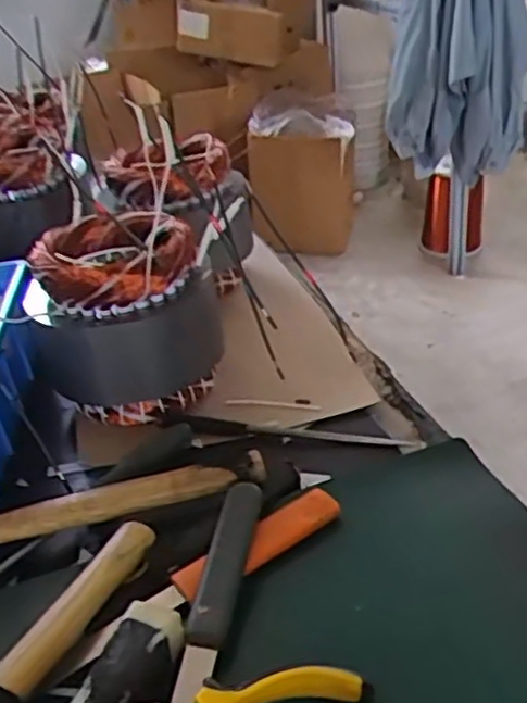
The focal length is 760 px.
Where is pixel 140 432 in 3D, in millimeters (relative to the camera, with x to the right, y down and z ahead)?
(-106, 71, 655)

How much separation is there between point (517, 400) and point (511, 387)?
0.059m

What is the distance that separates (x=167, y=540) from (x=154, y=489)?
0.036 metres

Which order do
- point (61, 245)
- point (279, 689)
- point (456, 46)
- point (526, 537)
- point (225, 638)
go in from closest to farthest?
point (279, 689) → point (225, 638) → point (526, 537) → point (61, 245) → point (456, 46)

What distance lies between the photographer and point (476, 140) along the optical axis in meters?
2.415

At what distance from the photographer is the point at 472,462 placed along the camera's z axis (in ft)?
1.738

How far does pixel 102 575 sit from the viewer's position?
452 mm

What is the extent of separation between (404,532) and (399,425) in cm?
12.7

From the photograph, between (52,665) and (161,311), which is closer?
(52,665)

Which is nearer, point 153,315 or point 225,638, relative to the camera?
point 225,638

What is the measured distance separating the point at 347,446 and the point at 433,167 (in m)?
2.422

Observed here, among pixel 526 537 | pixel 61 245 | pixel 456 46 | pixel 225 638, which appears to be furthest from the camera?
pixel 456 46

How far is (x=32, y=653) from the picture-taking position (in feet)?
1.376

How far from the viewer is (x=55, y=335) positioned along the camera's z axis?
0.577 m

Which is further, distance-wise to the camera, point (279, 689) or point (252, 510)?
point (252, 510)

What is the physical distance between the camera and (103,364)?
1.936 feet

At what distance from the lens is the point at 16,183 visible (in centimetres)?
87.9

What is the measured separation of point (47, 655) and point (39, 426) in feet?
1.001

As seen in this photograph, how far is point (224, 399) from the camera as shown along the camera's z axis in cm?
65.1

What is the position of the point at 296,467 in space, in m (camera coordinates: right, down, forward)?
(0.024, 0.085, 0.550)

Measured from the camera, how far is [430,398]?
2.051 meters

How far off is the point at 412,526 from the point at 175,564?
0.157 m

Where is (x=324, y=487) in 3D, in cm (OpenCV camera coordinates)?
(4.3, 9.6, 52.7)
